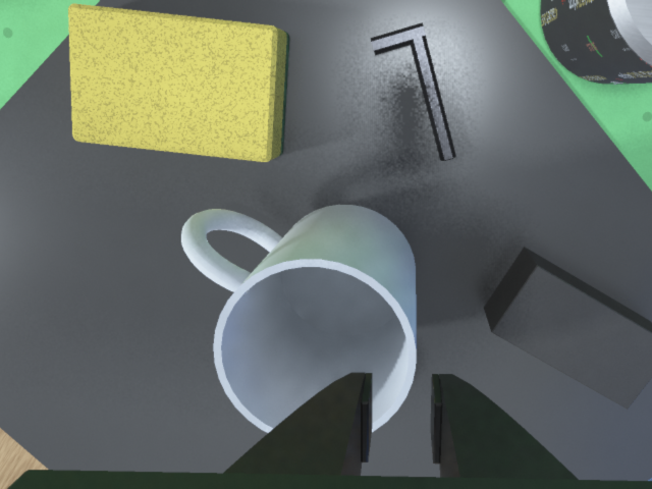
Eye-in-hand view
Q: gripper axis vs the hex key near (425,77): inside 2 inches?
A: Nope.
Q: Which is closer to the gripper's fingertips, the sponge near (177,83) or point (37,252)?
A: sponge near (177,83)
Q: Distance from the end of the fingers to the block near (577,328), please. Measure in inches. Just the number.
A: 7.1
Q: Is the pointing axis of your fingers within 2 inches of the mug near (312,310)?
A: Nope.
Q: How much more must the gripper move forward for its fingers to be level with the hex key near (425,77) (inches)? Just the number.
A: 7.0
Q: In the direction the fingers point, how far is the mug near (312,310) ahead of the jaws (inches)? Just the number.
A: 7.4
